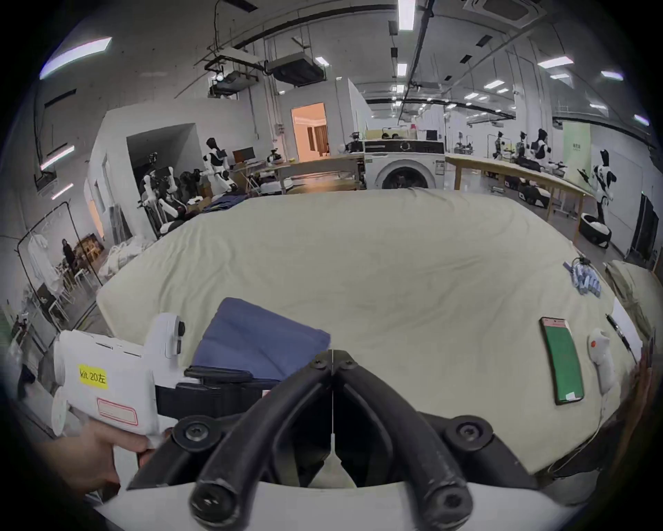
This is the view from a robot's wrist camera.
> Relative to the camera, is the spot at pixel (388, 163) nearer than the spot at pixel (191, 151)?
Yep.
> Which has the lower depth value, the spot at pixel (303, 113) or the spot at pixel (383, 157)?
The spot at pixel (383, 157).
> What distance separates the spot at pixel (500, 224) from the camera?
Roughly 0.51 metres.
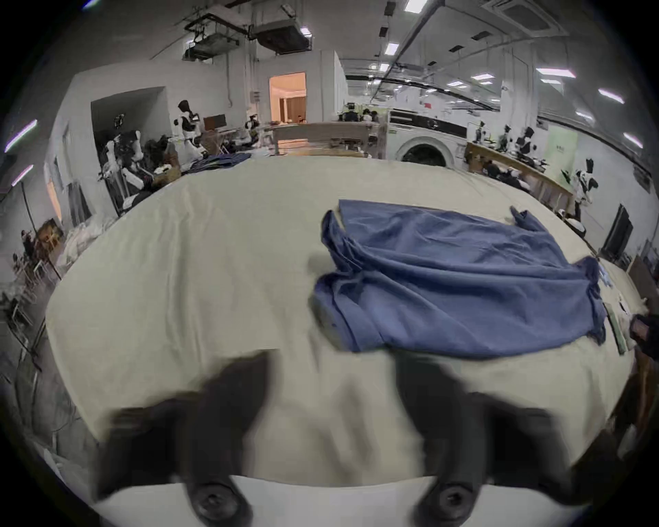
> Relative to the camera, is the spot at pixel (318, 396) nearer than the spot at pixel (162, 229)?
Yep.
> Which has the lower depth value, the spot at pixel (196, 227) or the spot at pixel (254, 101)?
The spot at pixel (196, 227).
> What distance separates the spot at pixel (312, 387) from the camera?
Roughly 0.14 metres.
